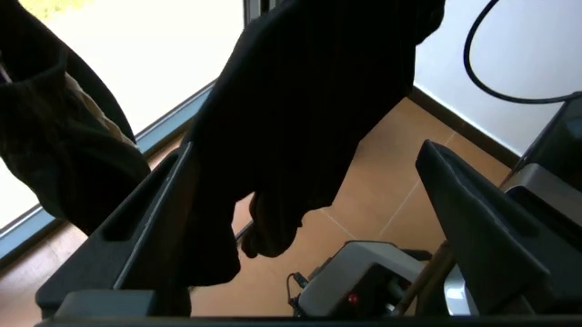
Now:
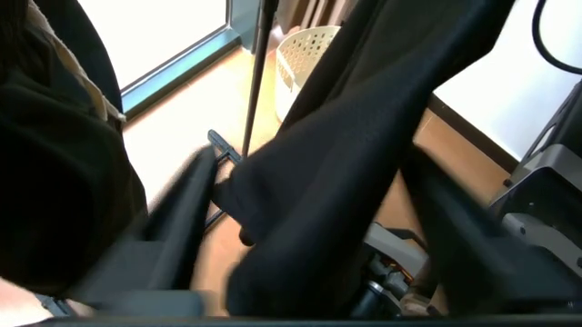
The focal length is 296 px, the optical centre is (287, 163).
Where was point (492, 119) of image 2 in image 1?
[515, 134]
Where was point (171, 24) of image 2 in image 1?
[195, 62]
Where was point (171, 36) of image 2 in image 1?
[196, 72]
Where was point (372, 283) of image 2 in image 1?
[387, 305]
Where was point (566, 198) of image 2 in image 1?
[541, 216]
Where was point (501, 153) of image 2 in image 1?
hidden
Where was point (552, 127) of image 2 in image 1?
[534, 146]
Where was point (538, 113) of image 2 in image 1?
hidden
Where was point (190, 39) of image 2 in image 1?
[213, 73]
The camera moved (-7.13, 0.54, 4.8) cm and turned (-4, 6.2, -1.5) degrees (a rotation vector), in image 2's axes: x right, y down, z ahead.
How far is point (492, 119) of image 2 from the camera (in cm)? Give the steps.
Same point in image 1: (515, 134)
Lens distortion: small
Corrected for the turn = (515, 134) rotated by (4, -6.2, 1.5) degrees = (470, 121)
Shift in x = 470 - 492 = -22 px
Pixels from centre = 470 - 287 = 183 px
Depth = (focal length * move right - pixels from centre * move ahead) / shift = (296 * (-7.13) - 183 * 4.8) / (-22) = (-2110.48 - 878.4) / (-22) = -2988.88 / (-22) = 135.9 cm
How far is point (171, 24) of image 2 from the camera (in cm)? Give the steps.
Same point in image 1: (195, 62)
Lens distortion: small
Corrected for the turn = (195, 62) rotated by (4, -6.2, 1.5) degrees = (159, 31)
Shift in x = 159 - 171 = -12 px
Pixels from centre = 159 - 287 = -128 px
Depth = (focal length * move right - pixels from centre * move ahead) / shift = (296 * (-7.13) - (-128) * 4.8) / (-12) = (-2110.48 - (-614.4)) / (-12) = -1496.08 / (-12) = 124.7 cm
